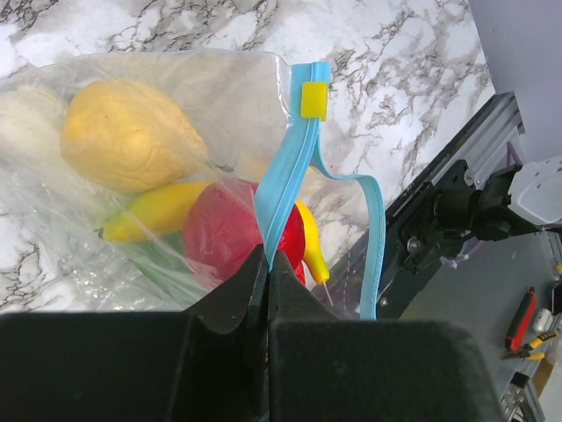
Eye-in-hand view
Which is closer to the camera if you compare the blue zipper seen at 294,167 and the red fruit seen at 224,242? the blue zipper
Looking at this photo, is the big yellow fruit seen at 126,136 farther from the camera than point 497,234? no
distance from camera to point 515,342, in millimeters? roughly 692 mm
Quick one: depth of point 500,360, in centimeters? roughly 69.7 cm
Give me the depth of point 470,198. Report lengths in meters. roughly 0.492 m
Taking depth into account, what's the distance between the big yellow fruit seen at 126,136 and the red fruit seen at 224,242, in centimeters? roughly 9.4 cm
